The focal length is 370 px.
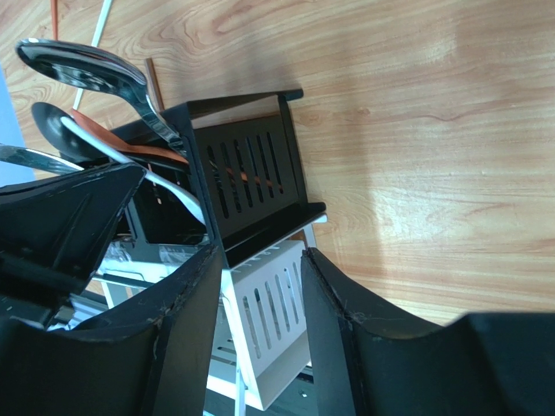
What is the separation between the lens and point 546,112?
0.23m

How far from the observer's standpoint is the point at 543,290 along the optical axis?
0.26 m

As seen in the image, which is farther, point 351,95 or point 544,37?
point 351,95

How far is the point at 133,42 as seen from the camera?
0.43 metres

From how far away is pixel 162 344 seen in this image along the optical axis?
6.7cm

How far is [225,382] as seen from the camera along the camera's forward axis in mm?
278

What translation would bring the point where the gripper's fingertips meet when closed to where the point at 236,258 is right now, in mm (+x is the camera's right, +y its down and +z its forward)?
(-20, 17, 99)

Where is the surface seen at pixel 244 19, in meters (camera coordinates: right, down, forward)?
(-0.030, -0.168, 0.330)

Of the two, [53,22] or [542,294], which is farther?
[53,22]

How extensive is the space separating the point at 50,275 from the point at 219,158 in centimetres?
12.2

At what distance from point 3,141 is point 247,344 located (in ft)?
2.45

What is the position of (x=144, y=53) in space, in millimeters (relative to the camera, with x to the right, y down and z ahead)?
(-153, -178, 420)

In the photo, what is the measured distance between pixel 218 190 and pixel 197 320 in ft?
0.52

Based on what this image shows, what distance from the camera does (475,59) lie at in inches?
9.46

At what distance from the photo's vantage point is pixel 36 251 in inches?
7.65

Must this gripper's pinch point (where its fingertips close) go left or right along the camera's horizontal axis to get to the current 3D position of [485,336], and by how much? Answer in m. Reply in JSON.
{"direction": "right", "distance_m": 0.026}

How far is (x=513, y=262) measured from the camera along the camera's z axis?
26.3 cm

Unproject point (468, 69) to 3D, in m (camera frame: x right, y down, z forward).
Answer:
(0.123, -0.090, 0.244)

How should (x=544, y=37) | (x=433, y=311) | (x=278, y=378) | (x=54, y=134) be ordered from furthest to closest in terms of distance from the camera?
(x=433, y=311)
(x=278, y=378)
(x=54, y=134)
(x=544, y=37)

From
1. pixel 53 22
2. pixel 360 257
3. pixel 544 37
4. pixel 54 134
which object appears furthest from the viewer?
pixel 53 22

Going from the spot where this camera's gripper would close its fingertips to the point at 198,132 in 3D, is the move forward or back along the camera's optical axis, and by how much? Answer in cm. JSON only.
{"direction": "forward", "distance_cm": 8.2}

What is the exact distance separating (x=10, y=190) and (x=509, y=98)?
302mm

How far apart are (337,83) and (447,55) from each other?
0.08 metres

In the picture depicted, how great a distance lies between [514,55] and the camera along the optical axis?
22.9cm

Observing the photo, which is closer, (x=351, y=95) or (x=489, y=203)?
(x=489, y=203)

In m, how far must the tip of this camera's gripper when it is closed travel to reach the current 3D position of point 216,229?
0.09

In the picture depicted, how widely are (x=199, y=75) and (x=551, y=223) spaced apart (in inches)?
12.82
